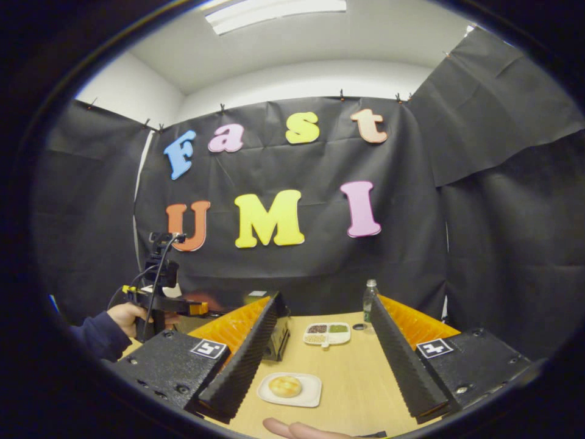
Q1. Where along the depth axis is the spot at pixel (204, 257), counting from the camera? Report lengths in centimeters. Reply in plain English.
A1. In this image, the depth of the spot at pixel (204, 257) is roughly 99.2 cm.

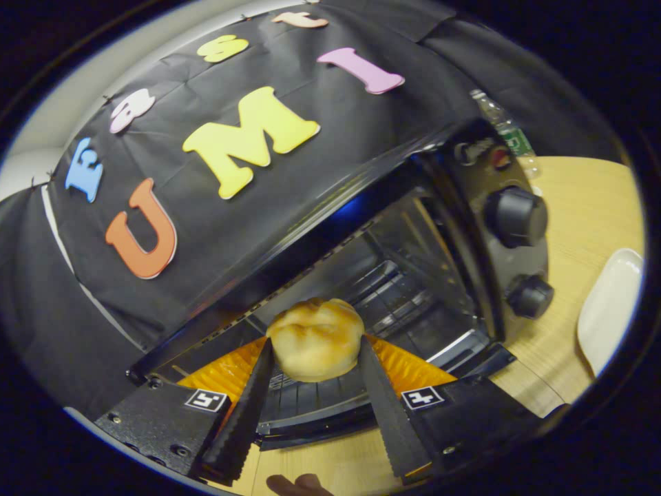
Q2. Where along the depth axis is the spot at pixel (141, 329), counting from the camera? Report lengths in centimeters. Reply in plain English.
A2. In this image, the depth of the spot at pixel (141, 329) is roughly 58.2 cm.

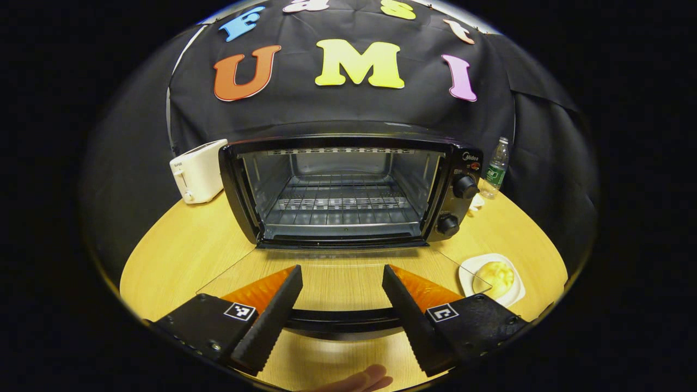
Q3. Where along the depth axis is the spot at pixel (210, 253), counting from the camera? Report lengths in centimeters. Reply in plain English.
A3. In this image, the depth of the spot at pixel (210, 253) is roughly 24.5 cm.

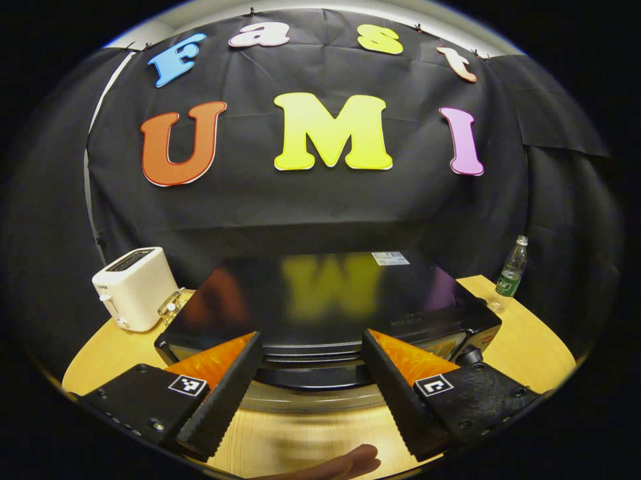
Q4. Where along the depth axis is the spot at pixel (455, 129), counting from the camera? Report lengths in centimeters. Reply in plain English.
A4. In this image, the depth of the spot at pixel (455, 129) is roughly 53.6 cm.

